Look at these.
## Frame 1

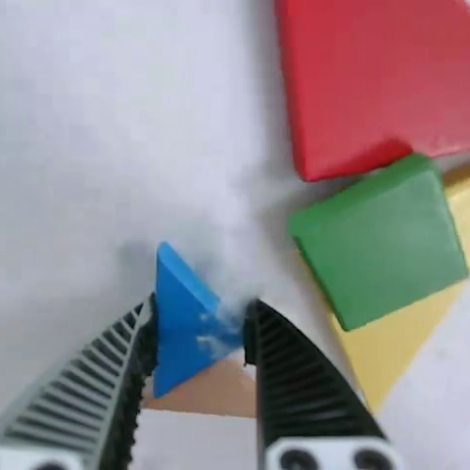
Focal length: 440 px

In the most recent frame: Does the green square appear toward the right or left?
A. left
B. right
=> B.
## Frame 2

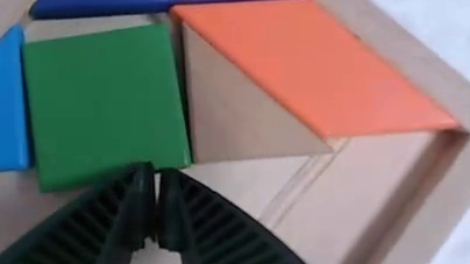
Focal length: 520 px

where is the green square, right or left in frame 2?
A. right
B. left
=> B.
